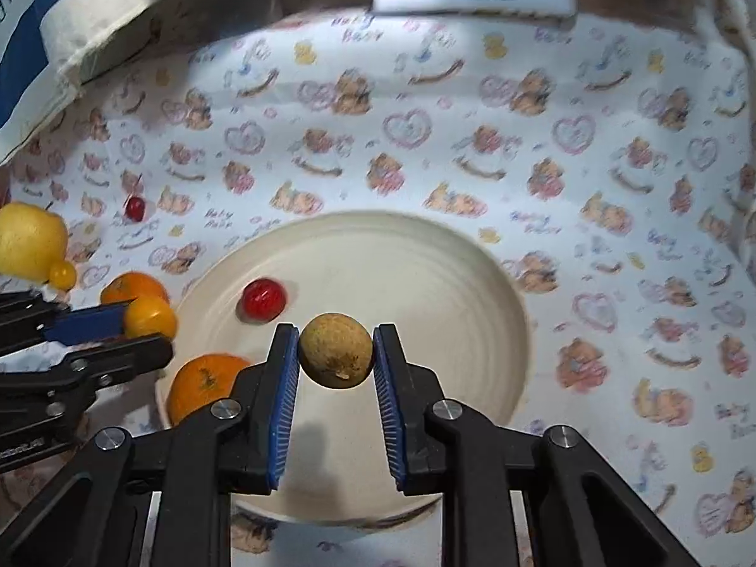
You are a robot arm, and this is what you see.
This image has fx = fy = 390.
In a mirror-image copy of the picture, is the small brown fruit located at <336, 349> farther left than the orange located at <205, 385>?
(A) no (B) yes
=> B
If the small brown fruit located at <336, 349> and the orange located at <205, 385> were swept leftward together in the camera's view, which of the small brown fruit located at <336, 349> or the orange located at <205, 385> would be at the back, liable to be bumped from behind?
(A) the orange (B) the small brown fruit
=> B
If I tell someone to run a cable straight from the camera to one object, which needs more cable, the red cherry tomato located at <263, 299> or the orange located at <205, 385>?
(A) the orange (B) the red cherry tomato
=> B
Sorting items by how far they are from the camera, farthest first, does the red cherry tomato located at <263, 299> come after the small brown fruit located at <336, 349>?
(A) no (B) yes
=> A
